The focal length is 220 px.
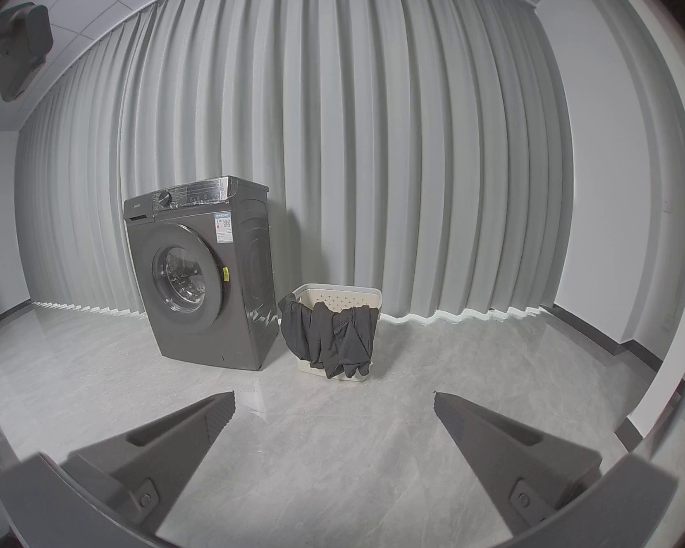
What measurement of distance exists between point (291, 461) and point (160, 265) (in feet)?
3.107

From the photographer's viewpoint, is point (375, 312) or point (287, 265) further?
point (287, 265)

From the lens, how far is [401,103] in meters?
1.060

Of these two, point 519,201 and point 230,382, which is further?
point 519,201

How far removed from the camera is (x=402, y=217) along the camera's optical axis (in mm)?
1242

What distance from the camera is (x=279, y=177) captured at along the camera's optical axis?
1.191 meters

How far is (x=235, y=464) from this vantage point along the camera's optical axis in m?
0.468

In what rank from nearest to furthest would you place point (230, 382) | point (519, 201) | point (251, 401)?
point (251, 401)
point (230, 382)
point (519, 201)

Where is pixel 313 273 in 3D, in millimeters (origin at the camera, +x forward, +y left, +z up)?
(1337, 183, 2)

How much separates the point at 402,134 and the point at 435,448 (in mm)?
1493

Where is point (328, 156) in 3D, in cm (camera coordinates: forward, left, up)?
(117.2, 7.5, 68.8)

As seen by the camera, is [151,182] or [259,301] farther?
[151,182]

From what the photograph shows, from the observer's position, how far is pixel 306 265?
1.290 meters

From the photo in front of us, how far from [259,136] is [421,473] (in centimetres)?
168.0

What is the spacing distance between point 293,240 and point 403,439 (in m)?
1.148

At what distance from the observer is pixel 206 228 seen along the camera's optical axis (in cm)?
70.9

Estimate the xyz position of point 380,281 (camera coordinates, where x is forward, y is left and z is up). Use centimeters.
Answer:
(137.6, -24.5, -4.8)

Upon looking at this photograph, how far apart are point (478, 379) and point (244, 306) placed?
108.5 centimetres

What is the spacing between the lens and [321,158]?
1203 millimetres

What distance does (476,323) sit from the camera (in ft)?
4.425

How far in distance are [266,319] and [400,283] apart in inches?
32.64

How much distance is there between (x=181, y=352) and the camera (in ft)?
2.876

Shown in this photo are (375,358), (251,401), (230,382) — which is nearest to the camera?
(251,401)
